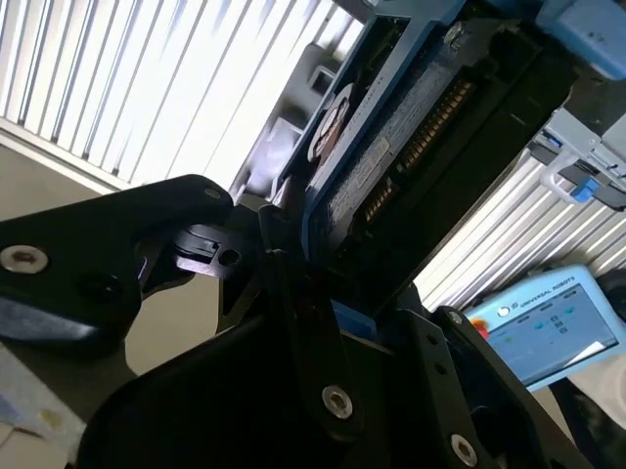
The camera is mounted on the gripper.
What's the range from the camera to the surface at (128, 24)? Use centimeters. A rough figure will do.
The surface at (128, 24) sits 42 cm from the camera.
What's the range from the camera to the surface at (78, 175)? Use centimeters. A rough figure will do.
The surface at (78, 175) sits 51 cm from the camera.
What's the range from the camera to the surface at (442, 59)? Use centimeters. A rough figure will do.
The surface at (442, 59) sits 10 cm from the camera.
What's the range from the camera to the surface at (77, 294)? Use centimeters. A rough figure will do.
The surface at (77, 294) sits 6 cm from the camera.
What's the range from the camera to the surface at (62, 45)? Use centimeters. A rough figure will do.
The surface at (62, 45) sits 44 cm from the camera.
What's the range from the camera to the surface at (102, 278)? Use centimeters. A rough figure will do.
The surface at (102, 278) sits 7 cm from the camera.
